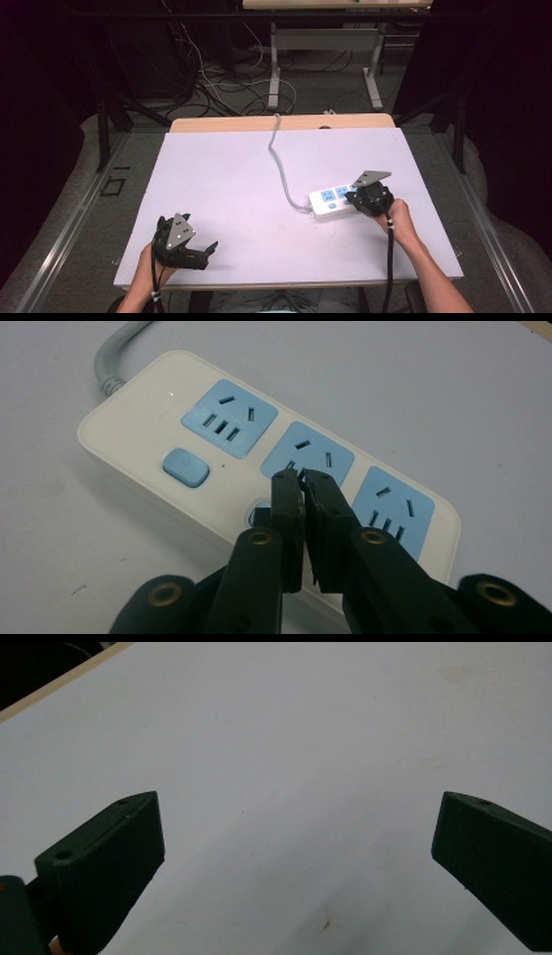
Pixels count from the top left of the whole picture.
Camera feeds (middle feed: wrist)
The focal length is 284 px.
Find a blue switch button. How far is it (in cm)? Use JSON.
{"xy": [185, 464], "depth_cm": 11.6}
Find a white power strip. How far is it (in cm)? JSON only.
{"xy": [162, 419], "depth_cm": 12.5}
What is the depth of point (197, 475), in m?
0.12
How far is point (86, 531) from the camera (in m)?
0.13
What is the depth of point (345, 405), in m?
0.18
